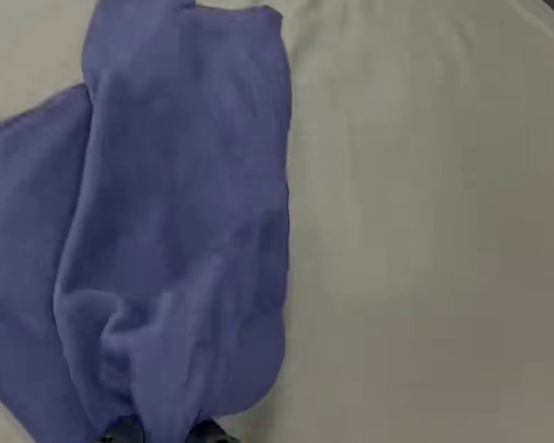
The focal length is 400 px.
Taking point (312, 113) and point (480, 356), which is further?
point (312, 113)

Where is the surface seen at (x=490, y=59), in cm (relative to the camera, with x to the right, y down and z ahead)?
(22.1, -15.8, 35.3)

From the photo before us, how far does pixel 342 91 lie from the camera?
10.95 inches

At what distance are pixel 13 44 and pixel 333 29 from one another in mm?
304

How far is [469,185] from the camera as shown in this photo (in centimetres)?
23.5

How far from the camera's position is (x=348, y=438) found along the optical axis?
5.62 inches

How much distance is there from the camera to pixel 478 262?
20.1 centimetres

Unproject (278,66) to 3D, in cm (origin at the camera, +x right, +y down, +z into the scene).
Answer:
(0.6, -11.0, 27.5)

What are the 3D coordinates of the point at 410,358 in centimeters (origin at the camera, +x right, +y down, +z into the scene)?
(6.1, 5.8, 16.6)

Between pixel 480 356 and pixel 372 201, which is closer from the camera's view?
pixel 480 356

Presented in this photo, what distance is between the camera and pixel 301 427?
14.4 centimetres

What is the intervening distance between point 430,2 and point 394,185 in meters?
0.338

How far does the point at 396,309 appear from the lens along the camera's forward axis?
0.589 ft

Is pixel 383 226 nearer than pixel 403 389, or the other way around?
pixel 403 389

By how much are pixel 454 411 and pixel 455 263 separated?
75 millimetres

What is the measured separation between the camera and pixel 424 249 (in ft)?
0.661

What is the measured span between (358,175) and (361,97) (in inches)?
3.13

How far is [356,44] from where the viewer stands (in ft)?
1.075

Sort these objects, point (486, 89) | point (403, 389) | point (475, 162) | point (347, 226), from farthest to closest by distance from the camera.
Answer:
point (486, 89), point (475, 162), point (347, 226), point (403, 389)

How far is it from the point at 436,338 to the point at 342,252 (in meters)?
0.060

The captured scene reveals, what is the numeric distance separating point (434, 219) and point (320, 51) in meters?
0.173

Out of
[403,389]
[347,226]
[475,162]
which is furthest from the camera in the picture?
[475,162]

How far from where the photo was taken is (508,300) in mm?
189
